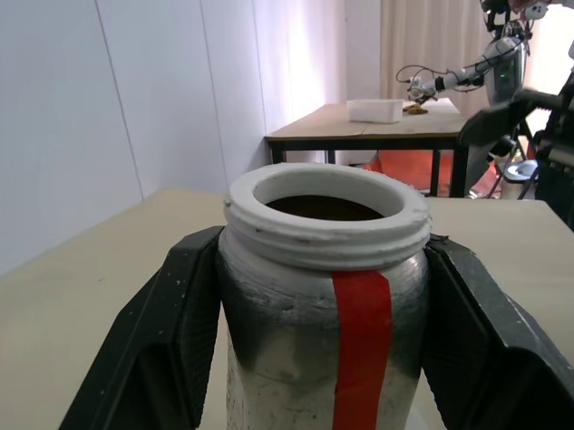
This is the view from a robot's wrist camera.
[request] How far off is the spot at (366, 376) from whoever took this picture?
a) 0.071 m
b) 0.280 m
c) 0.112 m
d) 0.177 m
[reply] a
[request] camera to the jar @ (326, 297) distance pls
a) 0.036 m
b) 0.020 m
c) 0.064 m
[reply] c
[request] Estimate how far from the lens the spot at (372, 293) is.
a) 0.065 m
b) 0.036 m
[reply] a
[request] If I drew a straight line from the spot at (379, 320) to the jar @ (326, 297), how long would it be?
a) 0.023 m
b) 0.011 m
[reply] b
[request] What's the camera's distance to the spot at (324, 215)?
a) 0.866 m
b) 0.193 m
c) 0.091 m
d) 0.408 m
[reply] c
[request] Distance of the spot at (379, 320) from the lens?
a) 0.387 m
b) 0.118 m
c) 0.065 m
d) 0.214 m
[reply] c
